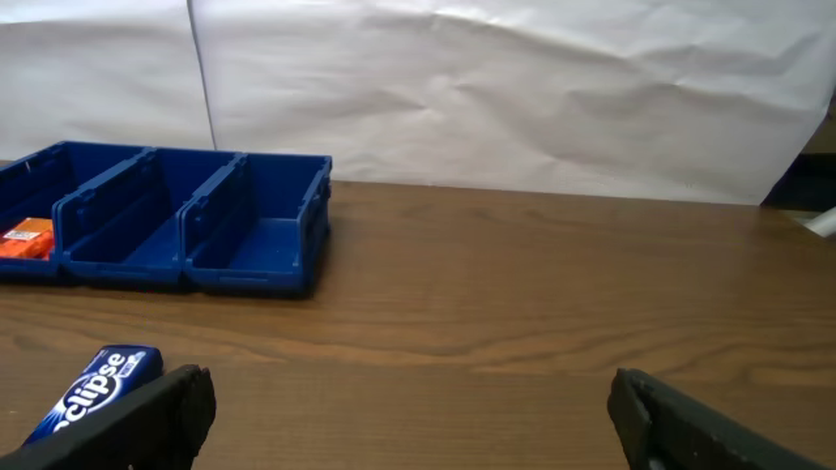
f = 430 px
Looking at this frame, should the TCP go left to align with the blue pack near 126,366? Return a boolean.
true

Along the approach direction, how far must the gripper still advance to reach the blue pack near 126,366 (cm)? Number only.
12.4

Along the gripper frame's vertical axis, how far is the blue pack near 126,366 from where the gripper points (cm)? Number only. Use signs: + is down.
12.7

